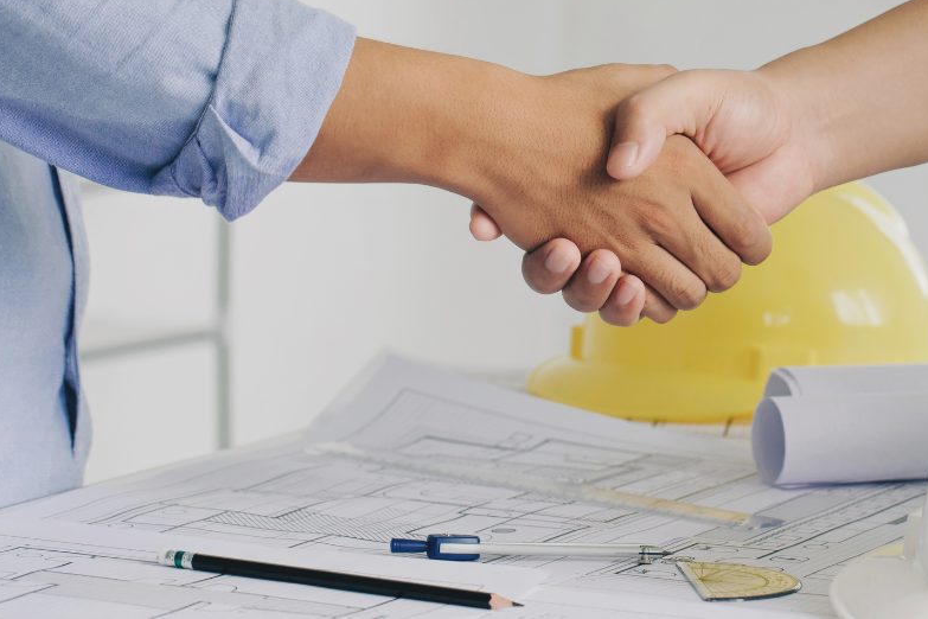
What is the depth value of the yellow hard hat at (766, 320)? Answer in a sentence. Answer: I'd estimate 38.0 inches.
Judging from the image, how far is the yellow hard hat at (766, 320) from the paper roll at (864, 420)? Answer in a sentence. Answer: I get 7.8 inches.
